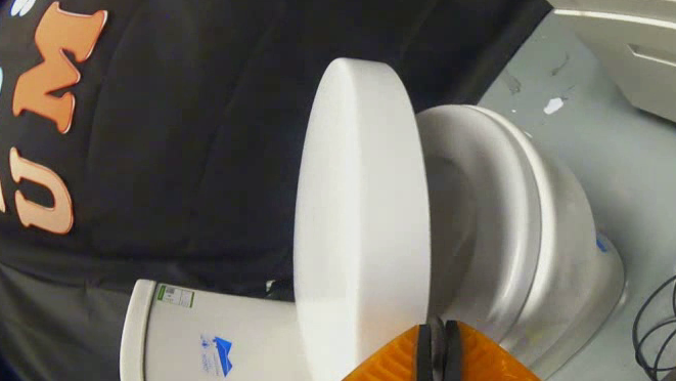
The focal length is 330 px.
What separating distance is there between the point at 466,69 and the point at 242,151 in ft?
2.444

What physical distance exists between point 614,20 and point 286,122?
84.3 cm

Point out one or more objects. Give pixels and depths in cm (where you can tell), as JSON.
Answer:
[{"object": "grey floor", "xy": [654, 193], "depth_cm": 36.9}, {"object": "tank", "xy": [213, 367]}]

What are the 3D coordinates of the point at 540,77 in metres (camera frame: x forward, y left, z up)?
(0.691, -0.491, 0.341)

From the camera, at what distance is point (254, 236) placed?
1.175m

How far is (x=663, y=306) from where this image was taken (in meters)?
0.289

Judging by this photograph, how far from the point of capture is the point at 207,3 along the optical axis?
680mm

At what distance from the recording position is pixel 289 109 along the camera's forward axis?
919mm

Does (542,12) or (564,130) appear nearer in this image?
(564,130)

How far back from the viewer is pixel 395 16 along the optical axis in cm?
79.8

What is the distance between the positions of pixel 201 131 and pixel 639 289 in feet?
3.551

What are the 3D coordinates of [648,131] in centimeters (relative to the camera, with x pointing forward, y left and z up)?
(40.0, -54.4, 13.2)

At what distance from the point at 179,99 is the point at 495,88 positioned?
899 mm

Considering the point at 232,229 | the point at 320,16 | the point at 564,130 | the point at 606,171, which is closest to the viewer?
the point at 606,171

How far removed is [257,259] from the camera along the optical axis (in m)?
1.245

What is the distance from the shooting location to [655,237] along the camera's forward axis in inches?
13.68

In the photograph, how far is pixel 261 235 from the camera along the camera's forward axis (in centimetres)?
117.7

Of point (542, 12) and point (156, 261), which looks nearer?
point (542, 12)
